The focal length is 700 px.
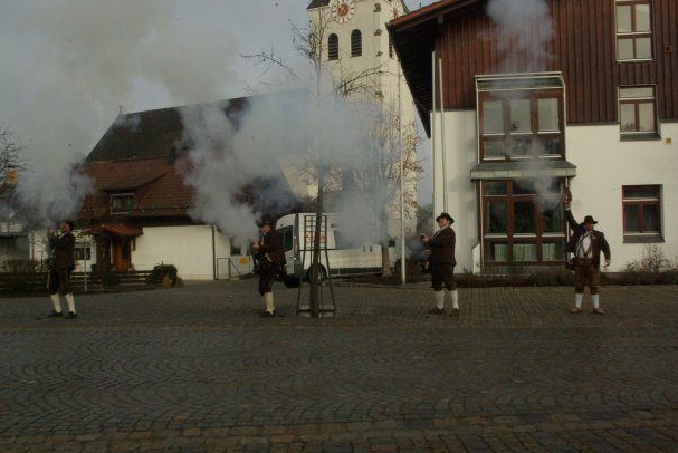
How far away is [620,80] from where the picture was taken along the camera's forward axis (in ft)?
80.2

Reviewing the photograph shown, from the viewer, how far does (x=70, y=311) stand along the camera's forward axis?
14.2 metres

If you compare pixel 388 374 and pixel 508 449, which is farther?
pixel 388 374

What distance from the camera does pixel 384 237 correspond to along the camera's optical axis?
90.0ft

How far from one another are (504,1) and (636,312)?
48.2 feet

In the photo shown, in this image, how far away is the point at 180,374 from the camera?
26.6ft

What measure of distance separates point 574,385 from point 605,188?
61.5 ft

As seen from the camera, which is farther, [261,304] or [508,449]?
[261,304]

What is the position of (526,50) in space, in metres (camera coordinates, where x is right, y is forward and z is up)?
(6.58, 24.61, 6.17)

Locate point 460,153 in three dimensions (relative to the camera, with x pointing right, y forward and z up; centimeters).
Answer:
(435, 2508, 262)

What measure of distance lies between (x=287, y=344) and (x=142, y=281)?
68.2 ft

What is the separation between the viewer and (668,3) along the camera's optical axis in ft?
80.1

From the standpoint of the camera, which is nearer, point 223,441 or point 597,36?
point 223,441

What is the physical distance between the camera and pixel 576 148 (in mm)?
24507

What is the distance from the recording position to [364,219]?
27.6 m

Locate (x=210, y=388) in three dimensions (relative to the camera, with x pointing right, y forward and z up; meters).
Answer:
(-1.34, 7.28, -1.69)

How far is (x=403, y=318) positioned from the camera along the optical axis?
13.2 meters

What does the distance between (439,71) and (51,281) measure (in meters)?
15.8

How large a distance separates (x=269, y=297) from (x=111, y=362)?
16.2ft

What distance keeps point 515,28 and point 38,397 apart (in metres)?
22.4

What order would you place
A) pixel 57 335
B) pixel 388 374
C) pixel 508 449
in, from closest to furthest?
pixel 508 449
pixel 388 374
pixel 57 335

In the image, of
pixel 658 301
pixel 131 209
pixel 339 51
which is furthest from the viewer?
pixel 131 209

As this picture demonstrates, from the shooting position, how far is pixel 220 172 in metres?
28.9
